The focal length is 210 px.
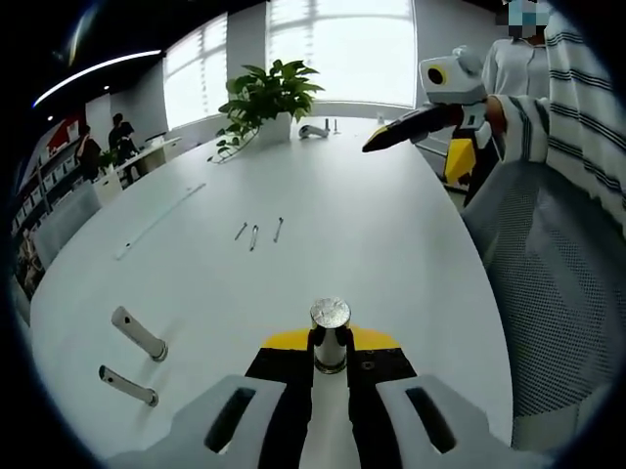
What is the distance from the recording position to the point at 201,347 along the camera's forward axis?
5.67 inches

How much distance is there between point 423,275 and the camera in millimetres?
212

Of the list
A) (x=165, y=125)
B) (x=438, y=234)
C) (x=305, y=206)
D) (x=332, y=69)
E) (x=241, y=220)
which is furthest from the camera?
(x=165, y=125)

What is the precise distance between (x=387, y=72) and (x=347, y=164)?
2.093 meters

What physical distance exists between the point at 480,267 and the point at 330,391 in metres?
0.231

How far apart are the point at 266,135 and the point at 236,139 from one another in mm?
163

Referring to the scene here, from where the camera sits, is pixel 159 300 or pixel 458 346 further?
pixel 159 300

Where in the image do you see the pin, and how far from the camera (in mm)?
(331, 315), 103 mm

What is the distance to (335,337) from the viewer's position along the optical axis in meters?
0.101

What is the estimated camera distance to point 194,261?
0.765 feet

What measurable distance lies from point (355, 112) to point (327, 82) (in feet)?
1.690

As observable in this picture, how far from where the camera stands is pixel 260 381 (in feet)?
0.183

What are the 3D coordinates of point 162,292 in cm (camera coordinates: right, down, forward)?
(-20.1, 6.7, 18.8)

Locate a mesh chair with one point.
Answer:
(548, 283)

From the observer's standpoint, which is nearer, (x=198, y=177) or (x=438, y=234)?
(x=438, y=234)

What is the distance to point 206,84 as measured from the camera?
6.861 ft

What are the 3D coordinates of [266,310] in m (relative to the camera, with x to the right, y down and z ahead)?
(-0.057, 0.068, 0.182)

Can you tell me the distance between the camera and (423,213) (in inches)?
12.34

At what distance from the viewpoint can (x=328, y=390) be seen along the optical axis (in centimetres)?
12.4
